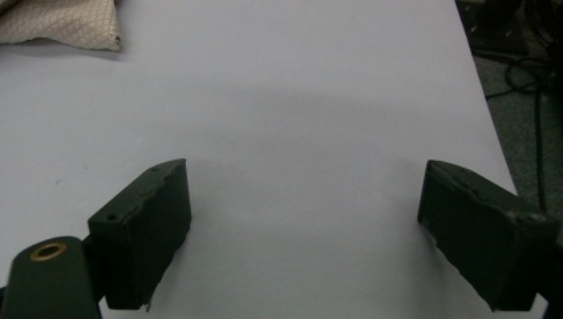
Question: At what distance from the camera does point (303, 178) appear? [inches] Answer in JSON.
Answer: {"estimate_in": 4.8}

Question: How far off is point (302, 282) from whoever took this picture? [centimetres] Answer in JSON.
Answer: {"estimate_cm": 10.3}

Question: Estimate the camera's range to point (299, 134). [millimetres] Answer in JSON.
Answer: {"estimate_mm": 132}

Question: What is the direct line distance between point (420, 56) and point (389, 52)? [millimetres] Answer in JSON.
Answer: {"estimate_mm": 17}

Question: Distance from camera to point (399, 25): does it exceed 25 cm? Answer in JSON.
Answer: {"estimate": false}

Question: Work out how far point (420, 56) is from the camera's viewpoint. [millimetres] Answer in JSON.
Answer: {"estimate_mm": 158}

